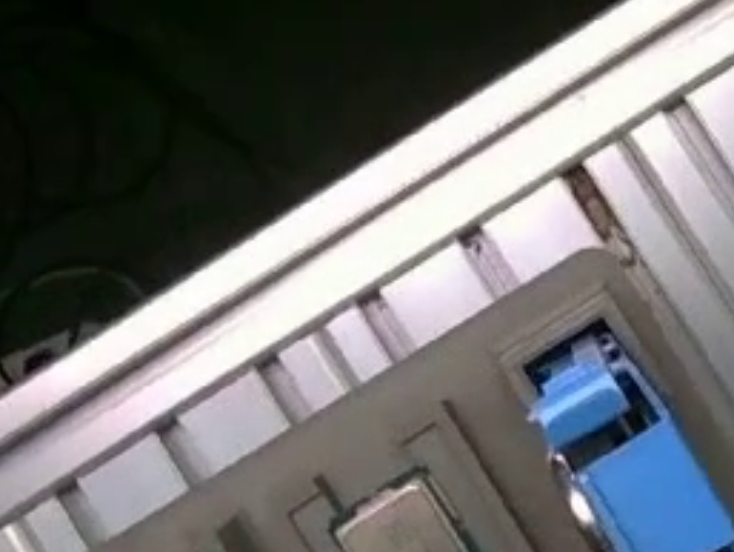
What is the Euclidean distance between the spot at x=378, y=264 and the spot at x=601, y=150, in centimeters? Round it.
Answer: 8 cm
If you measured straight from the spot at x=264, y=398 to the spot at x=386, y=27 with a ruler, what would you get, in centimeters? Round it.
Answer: 88 cm
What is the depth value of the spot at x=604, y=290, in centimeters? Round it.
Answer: 36 cm
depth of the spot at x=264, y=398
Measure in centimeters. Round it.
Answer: 38 cm
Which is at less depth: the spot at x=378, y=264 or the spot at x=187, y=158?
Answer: The spot at x=378, y=264
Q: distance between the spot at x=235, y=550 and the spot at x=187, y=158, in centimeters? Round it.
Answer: 92 cm
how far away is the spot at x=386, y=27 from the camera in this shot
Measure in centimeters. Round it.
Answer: 120 cm
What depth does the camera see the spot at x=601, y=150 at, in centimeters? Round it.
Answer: 37 cm
